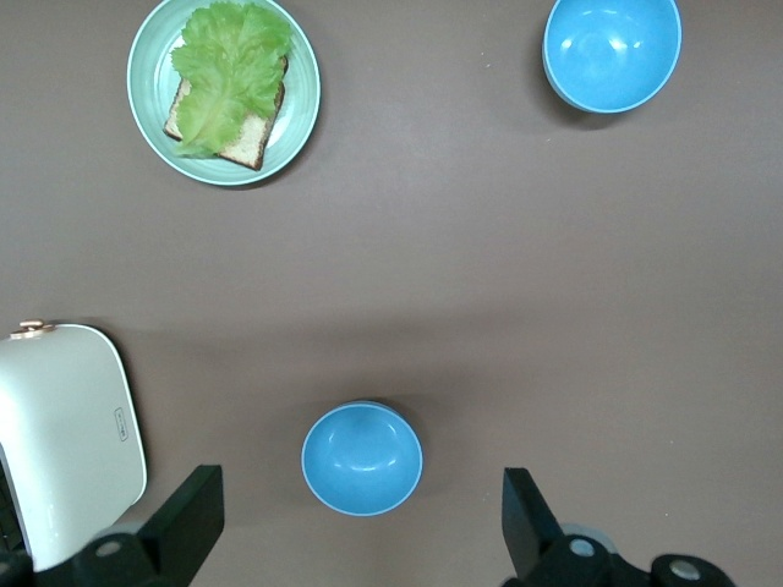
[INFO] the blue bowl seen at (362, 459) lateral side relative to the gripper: left
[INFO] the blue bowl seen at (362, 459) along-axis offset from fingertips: 39.3 cm
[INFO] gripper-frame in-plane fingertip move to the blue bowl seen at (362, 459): 3.0 cm left, 16.6 cm down
